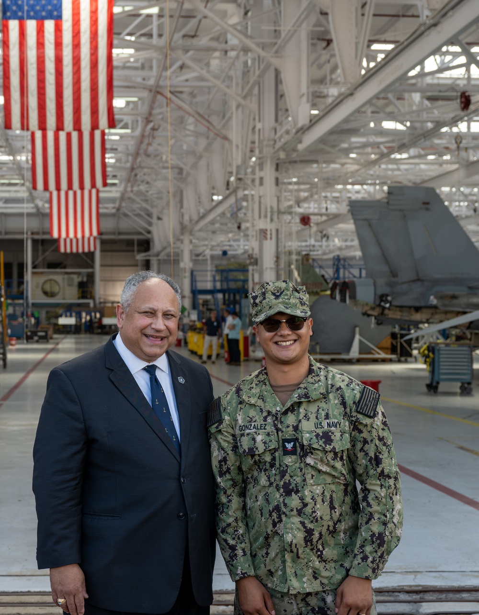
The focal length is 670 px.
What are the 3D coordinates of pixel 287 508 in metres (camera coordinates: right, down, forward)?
(0.18, 0.74, 2.48)

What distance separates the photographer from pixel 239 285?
3331cm

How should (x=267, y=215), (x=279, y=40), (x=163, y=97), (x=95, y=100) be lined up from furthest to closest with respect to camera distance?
(x=163, y=97) → (x=267, y=215) → (x=279, y=40) → (x=95, y=100)

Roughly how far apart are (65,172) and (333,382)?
45.1 ft

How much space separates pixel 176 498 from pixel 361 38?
447 inches

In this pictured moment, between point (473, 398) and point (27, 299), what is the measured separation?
4196 centimetres

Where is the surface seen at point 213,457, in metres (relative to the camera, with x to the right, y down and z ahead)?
(-0.10, 0.59, 2.64)

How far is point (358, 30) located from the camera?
1284 cm

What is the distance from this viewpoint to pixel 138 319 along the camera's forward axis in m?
2.65

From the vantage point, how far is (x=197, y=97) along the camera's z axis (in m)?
24.5

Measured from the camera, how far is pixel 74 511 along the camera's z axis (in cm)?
246

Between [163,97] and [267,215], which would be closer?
[267,215]

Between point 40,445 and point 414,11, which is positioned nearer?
point 40,445

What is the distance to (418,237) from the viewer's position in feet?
57.6

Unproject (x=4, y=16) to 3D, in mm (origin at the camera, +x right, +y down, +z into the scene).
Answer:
(-3526, -4368, 10078)

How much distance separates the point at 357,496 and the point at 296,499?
30 cm

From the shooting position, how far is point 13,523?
5.45 meters

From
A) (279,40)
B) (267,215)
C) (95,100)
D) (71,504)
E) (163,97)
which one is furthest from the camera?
(163,97)

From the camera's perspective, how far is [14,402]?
12961mm

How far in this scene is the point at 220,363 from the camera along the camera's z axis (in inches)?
866

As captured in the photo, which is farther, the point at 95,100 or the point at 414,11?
the point at 414,11

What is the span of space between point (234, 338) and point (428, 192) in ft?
24.4

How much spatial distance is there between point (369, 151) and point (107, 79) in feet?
45.1
